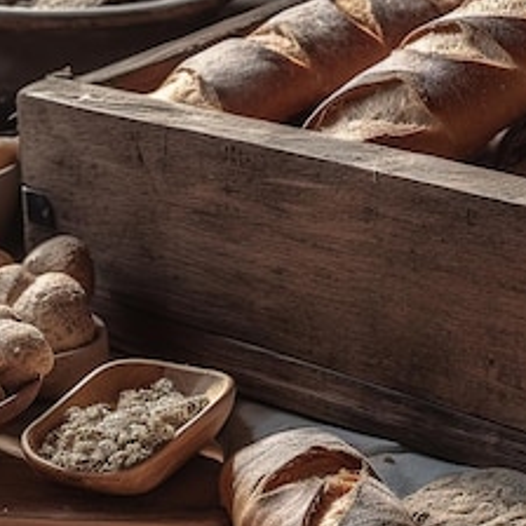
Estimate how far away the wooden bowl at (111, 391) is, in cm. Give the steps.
Edge pixels: (61, 483), (201, 367)
Real size: about 12.3 cm
Apparent size = sqrt((201 - 61)^2 + (483 - 367)^2) = 182 px
Focal length: about 2040 px
Distance from the camera = focal length * real size / apparent size = 2040 * 12.3 / 182 = 137.9 cm
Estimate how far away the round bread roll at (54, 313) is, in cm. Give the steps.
Edge pixels: (29, 283), (92, 340)
Real size: about 6.3 cm
Apparent size = sqrt((92 - 29)^2 + (340 - 283)^2) = 85 px
Distance from the camera = focal length * real size / apparent size = 2040 * 6.3 / 85 = 151.2 cm
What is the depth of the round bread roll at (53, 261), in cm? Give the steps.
Edge pixels: (23, 258), (96, 285)
Real size: about 5.9 cm
Apparent size = sqrt((96 - 23)^2 + (285 - 258)^2) = 78 px
Distance from the camera = focal length * real size / apparent size = 2040 * 5.9 / 78 = 154.3 cm
